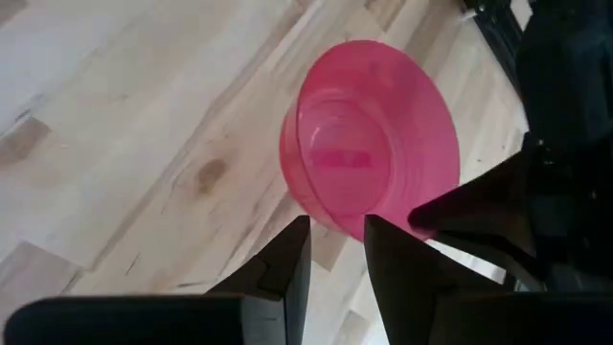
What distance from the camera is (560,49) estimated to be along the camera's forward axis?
0.310ft

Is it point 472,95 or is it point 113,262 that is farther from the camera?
point 472,95

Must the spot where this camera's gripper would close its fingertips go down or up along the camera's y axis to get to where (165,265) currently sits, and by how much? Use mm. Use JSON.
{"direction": "down", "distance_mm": 49}

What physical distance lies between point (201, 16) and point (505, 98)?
1.653ft

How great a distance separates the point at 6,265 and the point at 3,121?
8.7 centimetres

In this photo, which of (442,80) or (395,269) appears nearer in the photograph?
(395,269)

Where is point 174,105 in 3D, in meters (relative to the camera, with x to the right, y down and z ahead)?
(-0.106, -0.055, 0.241)

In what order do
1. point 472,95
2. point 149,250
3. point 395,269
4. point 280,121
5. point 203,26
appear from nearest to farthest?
point 395,269 < point 149,250 < point 203,26 < point 280,121 < point 472,95

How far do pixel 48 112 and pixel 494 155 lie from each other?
55.7 centimetres

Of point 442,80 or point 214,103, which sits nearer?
point 214,103

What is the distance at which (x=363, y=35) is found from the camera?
0.35 metres

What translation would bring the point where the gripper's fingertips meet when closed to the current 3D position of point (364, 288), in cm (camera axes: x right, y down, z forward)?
(4.8, 10.5, 23.4)

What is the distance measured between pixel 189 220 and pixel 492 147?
473 millimetres

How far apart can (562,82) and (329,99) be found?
12.4 cm

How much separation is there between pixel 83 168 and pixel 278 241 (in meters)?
0.19

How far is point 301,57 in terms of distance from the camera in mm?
307

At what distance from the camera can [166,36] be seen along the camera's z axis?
0.24 meters

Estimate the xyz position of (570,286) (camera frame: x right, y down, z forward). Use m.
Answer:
(0.122, 0.052, 0.146)

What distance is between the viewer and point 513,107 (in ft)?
1.80

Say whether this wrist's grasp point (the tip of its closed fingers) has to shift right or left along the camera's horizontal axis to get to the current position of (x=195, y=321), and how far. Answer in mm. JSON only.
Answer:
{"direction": "left", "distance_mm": 24}

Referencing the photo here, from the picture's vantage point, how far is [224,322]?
0.04 metres

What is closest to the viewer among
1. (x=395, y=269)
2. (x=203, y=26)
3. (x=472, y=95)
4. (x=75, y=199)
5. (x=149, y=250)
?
(x=395, y=269)

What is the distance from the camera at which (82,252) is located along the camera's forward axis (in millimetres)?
206

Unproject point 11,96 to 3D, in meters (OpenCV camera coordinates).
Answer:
(-0.183, -0.049, 0.189)

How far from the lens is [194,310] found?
0.04 m

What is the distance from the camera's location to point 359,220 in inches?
7.76

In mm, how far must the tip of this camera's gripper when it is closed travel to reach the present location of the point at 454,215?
91
